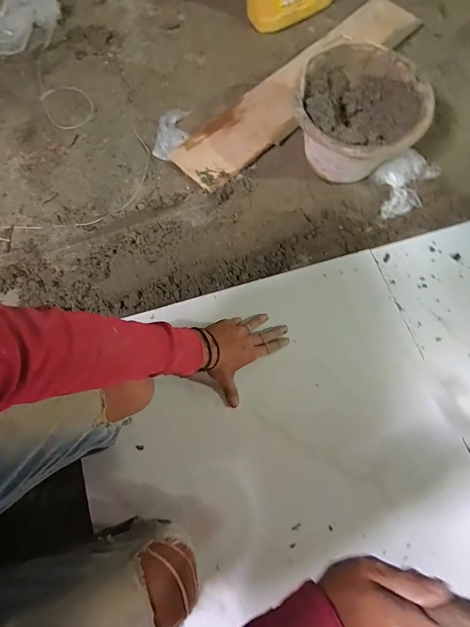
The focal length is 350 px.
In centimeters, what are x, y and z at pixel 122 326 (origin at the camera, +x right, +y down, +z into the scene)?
(-11.5, 1.4, 35.4)

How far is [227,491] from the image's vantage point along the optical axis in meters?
0.547

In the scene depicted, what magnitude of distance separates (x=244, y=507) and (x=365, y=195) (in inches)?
25.98

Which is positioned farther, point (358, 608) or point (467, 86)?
point (467, 86)

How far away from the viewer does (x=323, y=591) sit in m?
0.334

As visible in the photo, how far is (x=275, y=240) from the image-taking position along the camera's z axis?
28.65 inches

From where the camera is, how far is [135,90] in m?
0.854

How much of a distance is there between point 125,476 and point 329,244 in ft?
1.825

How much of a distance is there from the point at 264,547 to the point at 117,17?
1314 mm

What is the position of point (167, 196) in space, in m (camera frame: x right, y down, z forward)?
(-0.146, -0.252, 0.752)

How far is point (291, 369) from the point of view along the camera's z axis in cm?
61.0

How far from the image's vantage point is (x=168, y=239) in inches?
27.75

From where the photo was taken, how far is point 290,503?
542 millimetres

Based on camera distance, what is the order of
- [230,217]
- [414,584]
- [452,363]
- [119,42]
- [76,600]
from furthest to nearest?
1. [119,42]
2. [230,217]
3. [452,363]
4. [76,600]
5. [414,584]

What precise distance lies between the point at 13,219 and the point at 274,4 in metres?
0.827

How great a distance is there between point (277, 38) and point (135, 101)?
421 mm

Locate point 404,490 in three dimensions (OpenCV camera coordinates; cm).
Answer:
(26.0, 27.2, 53.6)

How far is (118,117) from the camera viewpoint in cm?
82.2

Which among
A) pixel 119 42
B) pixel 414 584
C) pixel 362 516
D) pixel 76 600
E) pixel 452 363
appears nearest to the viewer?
pixel 414 584

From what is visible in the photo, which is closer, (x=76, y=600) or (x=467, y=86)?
(x=76, y=600)

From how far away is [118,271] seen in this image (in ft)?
2.210

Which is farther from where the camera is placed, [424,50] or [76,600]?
[424,50]

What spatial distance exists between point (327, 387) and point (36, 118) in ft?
2.898
